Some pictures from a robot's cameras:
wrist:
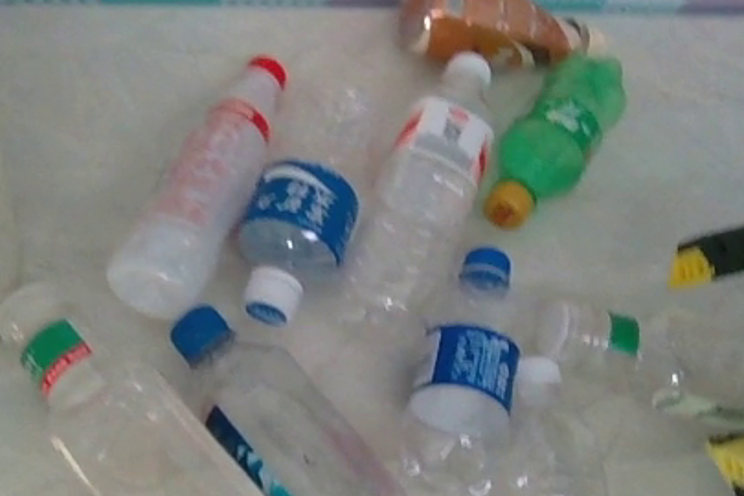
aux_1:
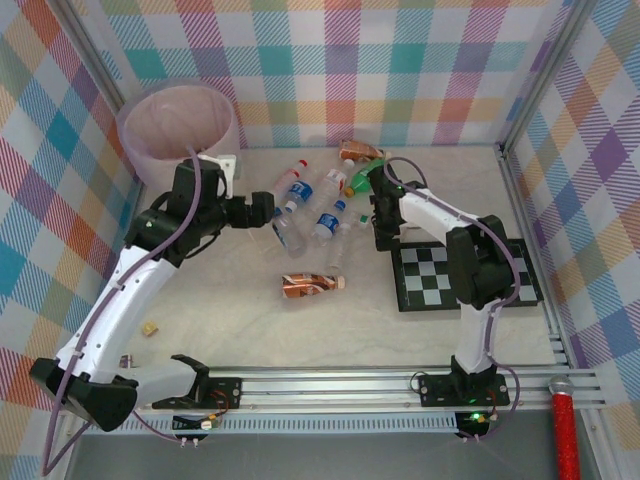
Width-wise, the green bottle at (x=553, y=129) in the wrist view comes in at 2.1 in.
